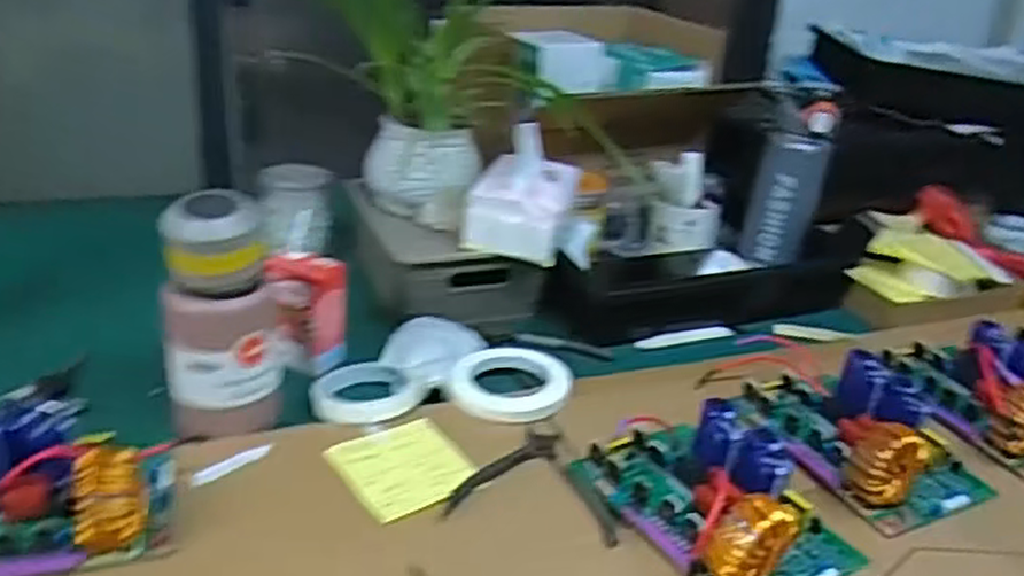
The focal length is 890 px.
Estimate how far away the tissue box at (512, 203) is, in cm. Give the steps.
Endpoints: (538, 122), (494, 254)
Physical span ≈ 14.9 cm
Span in pixels = √((538 - 494)² + (254 - 122)²) = 139 px
Depth = focal length · physical span / span in pixels = 890 · 14.9 / 139 = 95.4 cm
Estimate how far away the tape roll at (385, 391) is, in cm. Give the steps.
Endpoints: (310, 407), (424, 387)
Physical span ≈ 10.7 cm
Span in pixels = √((424 - 310)² + (407 - 387)²) = 116 px
Depth = focal length · physical span / span in pixels = 890 · 10.7 / 116 = 82.1 cm
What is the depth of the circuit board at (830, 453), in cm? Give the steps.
Endpoints: (742, 386), (995, 493)
Physical span ≈ 24.3 cm
Span in pixels = √((995 - 742)² + (493 - 386)²) = 275 px
Depth = focal length · physical span / span in pixels = 890 · 24.3 / 275 = 78.6 cm
